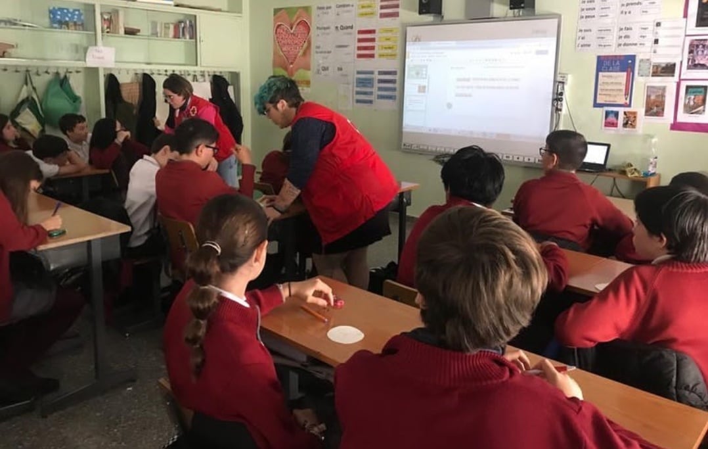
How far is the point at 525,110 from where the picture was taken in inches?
194

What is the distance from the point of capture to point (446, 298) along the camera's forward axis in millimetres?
981

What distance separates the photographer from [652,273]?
168 centimetres

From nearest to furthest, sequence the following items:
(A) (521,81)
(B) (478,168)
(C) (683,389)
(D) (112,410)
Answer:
(C) (683,389)
(B) (478,168)
(D) (112,410)
(A) (521,81)

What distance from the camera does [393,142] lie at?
600cm

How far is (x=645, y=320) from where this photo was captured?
1683 mm

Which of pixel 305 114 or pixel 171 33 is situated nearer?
pixel 305 114

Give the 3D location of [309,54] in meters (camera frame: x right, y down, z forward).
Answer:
(-0.46, -1.78, 6.57)

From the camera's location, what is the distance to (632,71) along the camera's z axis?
443cm

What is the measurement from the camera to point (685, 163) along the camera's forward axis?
433cm

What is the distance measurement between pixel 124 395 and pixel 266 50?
496 centimetres

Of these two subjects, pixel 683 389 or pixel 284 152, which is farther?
pixel 284 152

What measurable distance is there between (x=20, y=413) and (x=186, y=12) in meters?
4.79

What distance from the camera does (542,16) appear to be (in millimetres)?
4715

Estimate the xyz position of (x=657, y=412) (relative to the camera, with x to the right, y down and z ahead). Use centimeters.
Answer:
(67, 41, 137)

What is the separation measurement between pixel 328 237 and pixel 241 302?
176 centimetres

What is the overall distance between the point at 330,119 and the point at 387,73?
3060mm

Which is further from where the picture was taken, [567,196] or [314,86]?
[314,86]

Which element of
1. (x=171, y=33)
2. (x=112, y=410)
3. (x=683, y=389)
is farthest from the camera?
(x=171, y=33)

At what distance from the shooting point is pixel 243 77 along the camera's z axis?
712cm

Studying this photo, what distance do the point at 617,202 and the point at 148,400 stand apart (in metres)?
2.96

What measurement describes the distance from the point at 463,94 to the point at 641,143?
4.93ft

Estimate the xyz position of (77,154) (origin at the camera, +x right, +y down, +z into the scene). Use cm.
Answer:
(-221, -55, 500)
